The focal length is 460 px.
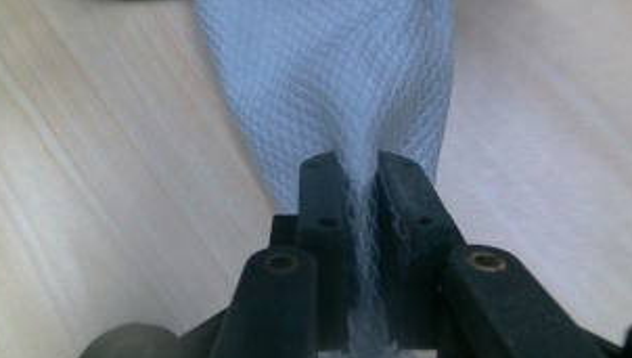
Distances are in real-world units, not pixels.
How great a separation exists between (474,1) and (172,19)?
0.342 feet

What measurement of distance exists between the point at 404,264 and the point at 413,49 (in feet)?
0.147

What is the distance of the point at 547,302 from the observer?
2.39 inches

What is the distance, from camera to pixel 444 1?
3.96 inches

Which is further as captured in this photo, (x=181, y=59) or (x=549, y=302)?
(x=181, y=59)

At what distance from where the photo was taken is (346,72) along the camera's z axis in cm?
9.2

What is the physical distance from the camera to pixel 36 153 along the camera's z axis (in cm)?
16.2

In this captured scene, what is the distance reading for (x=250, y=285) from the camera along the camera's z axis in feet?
0.209

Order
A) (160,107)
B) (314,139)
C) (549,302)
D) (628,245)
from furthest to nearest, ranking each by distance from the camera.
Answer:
(160,107) > (628,245) > (314,139) > (549,302)

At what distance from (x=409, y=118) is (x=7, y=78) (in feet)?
0.509

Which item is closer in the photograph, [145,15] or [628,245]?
[628,245]

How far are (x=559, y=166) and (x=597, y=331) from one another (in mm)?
49

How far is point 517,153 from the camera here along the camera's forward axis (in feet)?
0.462

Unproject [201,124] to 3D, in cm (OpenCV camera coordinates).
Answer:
(-3.9, -1.9, 15.5)

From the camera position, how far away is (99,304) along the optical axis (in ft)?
0.502

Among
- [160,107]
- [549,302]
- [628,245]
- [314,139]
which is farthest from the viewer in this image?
[160,107]

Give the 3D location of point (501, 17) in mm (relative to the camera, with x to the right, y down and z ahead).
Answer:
(60, -52, 146)

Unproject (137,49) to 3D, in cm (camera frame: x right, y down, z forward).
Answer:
(-6.4, -4.7, 16.2)

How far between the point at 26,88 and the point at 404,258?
15.8 cm

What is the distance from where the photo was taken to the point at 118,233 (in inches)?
6.10

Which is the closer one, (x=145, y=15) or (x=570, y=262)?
(x=570, y=262)

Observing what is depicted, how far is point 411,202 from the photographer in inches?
3.17
